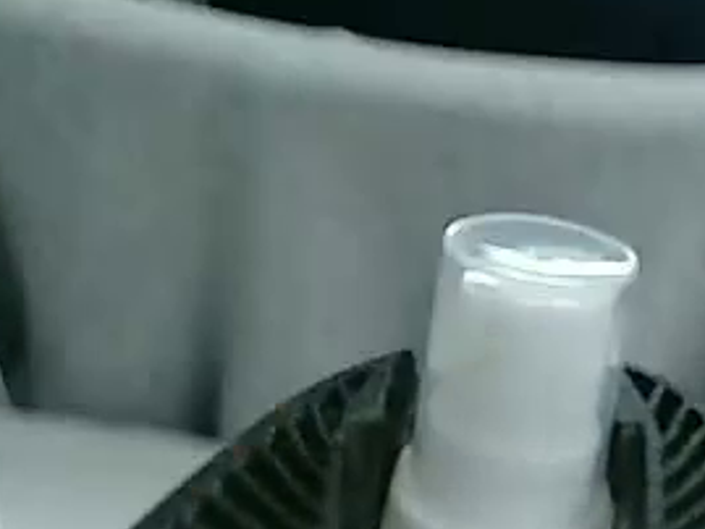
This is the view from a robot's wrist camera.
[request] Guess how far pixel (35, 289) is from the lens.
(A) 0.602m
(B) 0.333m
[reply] (A)
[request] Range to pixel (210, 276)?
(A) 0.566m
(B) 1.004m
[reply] (A)
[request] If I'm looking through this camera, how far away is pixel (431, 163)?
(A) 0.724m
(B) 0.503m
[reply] (B)
